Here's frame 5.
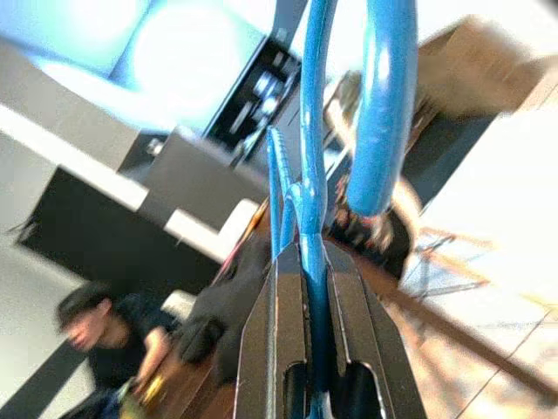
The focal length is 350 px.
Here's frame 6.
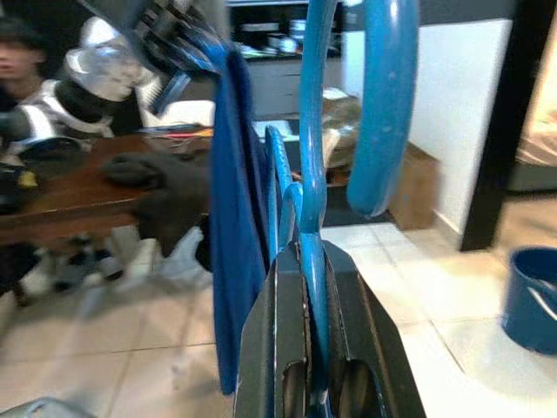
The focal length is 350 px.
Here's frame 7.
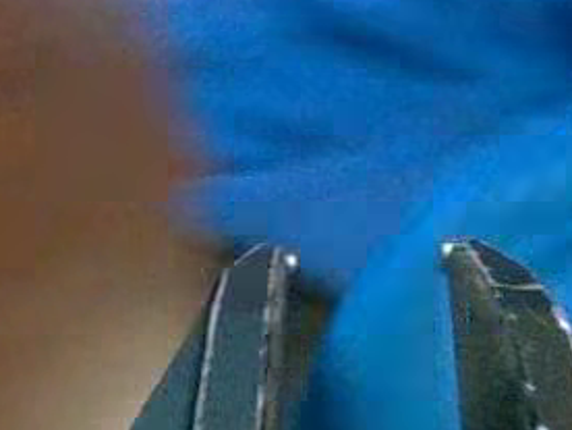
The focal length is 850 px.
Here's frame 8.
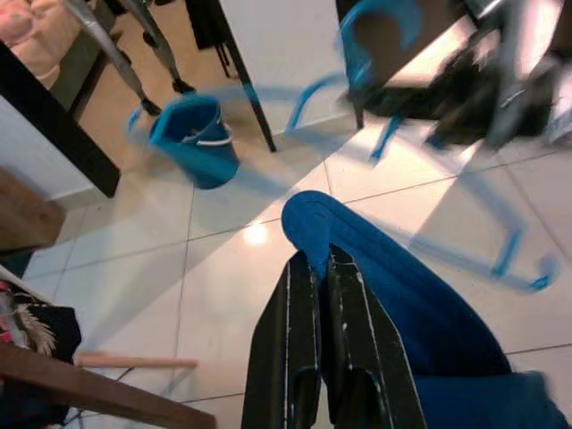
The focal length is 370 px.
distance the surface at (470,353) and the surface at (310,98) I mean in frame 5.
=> 754mm
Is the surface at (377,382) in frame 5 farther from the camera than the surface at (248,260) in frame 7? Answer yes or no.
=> No
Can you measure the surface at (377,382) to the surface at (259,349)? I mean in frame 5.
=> 23mm
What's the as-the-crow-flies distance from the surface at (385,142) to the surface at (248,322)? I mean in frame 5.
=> 46mm
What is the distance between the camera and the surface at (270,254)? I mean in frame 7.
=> 100mm
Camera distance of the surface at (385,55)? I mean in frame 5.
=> 61mm
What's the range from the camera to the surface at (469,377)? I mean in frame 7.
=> 94mm
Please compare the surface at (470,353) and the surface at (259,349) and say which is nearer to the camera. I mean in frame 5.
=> The surface at (259,349)
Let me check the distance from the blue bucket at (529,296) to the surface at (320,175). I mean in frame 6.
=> 1068mm
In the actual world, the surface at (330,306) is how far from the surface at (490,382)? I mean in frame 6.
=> 1073mm
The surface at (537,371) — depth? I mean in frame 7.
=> 79mm
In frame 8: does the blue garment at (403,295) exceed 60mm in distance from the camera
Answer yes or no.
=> Yes
